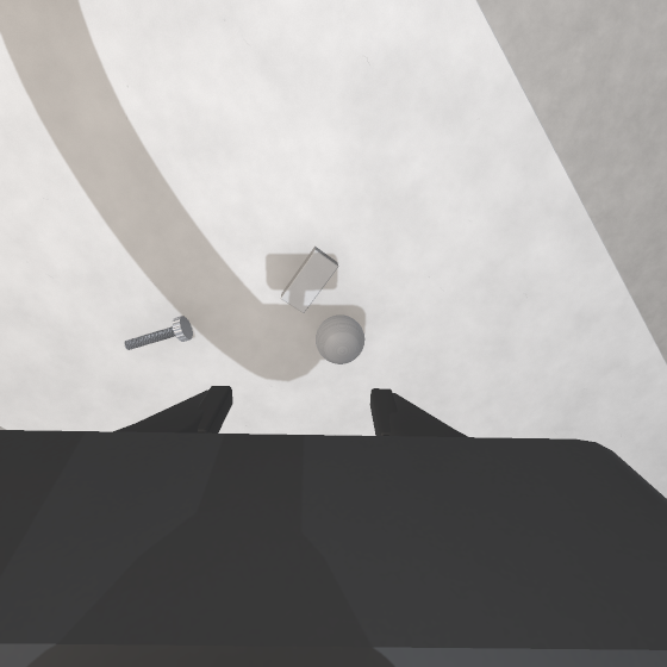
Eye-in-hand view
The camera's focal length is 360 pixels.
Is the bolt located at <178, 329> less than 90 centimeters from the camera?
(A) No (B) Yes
(B)

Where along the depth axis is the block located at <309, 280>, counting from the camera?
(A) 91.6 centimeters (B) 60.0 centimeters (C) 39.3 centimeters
(C)

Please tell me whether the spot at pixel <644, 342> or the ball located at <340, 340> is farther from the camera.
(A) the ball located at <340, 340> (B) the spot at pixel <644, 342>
(B)

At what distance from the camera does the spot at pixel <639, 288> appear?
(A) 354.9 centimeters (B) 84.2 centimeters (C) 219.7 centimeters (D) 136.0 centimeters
(D)

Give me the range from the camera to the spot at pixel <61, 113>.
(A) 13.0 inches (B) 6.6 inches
(A)

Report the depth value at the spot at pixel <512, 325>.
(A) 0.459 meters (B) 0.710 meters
(A)

